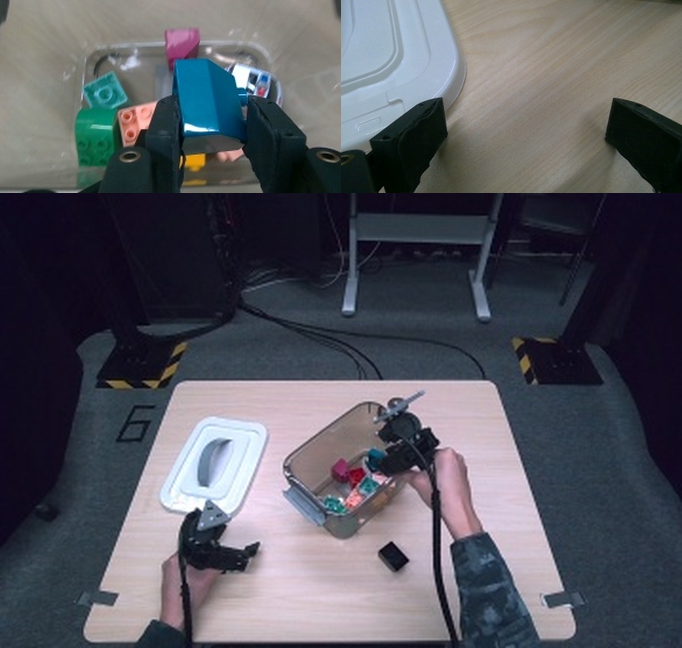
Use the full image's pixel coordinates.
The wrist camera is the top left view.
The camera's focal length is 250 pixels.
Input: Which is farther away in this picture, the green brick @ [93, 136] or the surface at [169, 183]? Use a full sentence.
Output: As for the green brick @ [93, 136] and the surface at [169, 183], the farther away is the green brick @ [93, 136].
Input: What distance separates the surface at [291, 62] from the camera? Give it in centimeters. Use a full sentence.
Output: The camera is separated from the surface at [291, 62] by 22.6 centimeters.
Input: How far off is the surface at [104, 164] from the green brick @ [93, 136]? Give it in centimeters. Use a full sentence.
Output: The estimated distance from the surface at [104, 164] to the green brick @ [93, 136] is 2.5 centimeters.
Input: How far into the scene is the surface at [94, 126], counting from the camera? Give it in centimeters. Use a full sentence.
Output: Measured from the camera, the surface at [94, 126] is 21.5 centimeters away.
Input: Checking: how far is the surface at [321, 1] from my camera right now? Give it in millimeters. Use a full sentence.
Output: The surface at [321, 1] appears at a camera distance of 172 millimeters.
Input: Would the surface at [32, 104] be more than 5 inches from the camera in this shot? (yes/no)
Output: Yes
